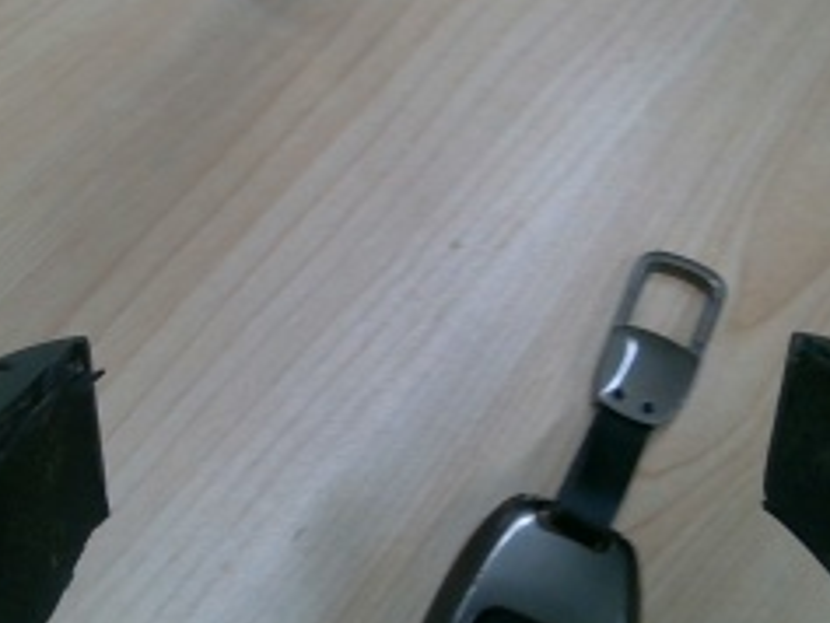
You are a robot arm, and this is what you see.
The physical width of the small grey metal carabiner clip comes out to 0.020 meters.
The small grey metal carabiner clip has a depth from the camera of 0.169 meters.
